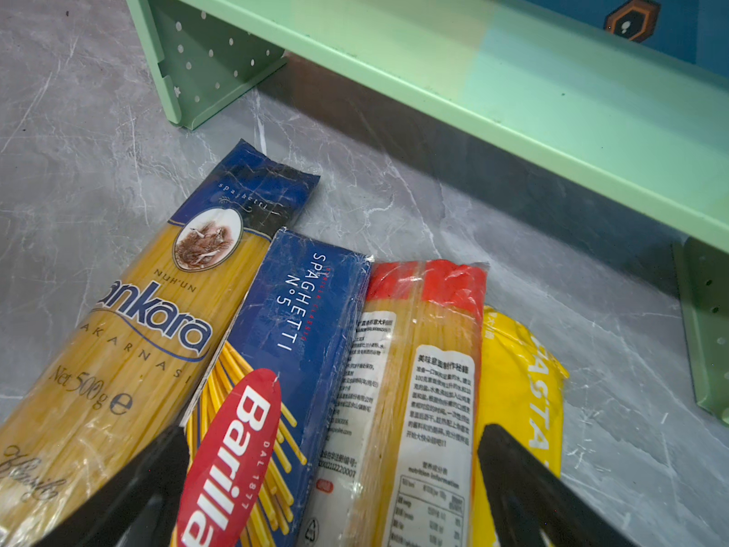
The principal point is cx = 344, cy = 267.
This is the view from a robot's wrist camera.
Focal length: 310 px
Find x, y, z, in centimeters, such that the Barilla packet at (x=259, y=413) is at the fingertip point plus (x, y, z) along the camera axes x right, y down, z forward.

(-3.8, 1.9, 5.8)

